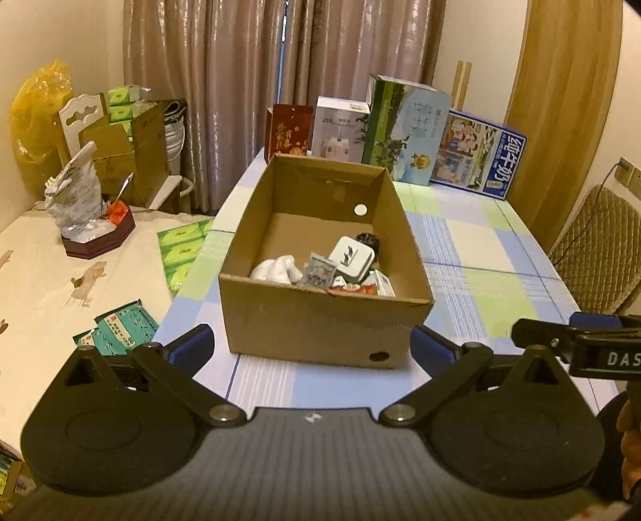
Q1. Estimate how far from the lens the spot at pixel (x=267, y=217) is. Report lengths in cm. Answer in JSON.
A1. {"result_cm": 55.1}

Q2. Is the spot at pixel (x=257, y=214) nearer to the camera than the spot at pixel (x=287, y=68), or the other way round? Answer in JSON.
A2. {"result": "spot at pixel (x=257, y=214)"}

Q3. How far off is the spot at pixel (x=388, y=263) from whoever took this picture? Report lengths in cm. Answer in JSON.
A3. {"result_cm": 45.8}

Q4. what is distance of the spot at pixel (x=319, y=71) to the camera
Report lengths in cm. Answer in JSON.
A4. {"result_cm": 139.8}

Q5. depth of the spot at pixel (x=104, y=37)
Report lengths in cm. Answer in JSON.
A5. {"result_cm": 114.5}

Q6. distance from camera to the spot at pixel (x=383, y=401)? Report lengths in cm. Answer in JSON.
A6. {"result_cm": 32.1}

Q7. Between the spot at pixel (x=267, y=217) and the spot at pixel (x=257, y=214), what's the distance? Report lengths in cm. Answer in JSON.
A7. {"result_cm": 9.8}

